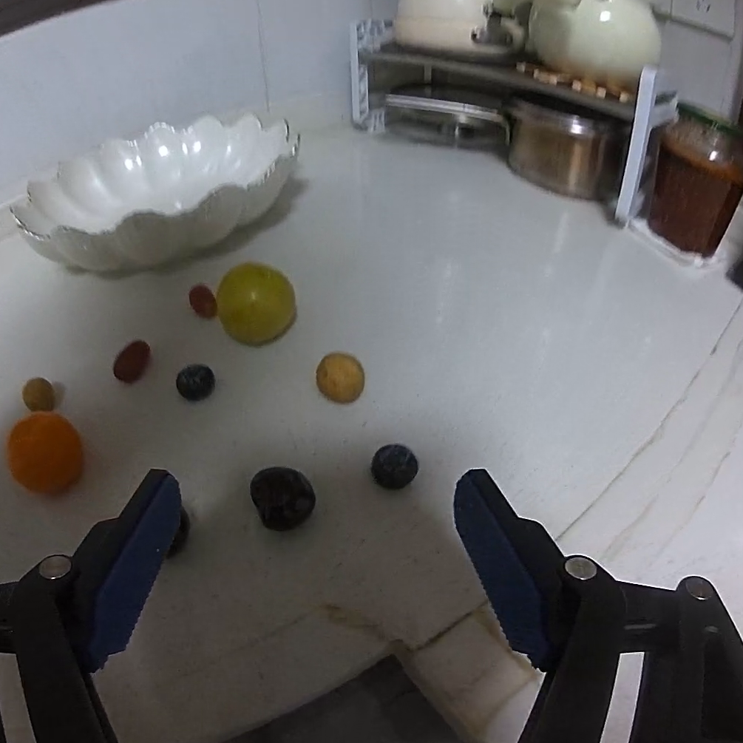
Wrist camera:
From where the camera stands, is the blueberry located at <283, 496> or the jar located at <690, 173> closer?
the blueberry
Looking at the blueberry located at <283, 496>, how wide is it? I need it in inches.
1.0 inches
